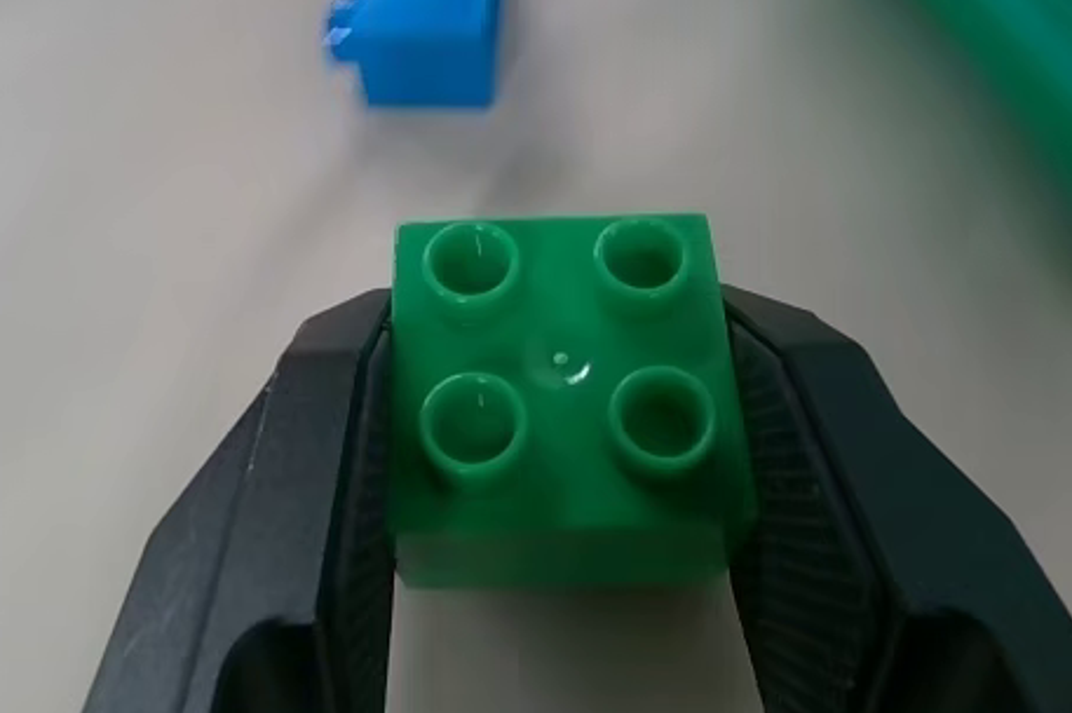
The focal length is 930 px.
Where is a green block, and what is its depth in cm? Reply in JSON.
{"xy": [566, 399], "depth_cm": 8.1}
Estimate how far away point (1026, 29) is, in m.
0.097
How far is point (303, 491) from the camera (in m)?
0.064
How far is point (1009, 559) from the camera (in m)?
0.060
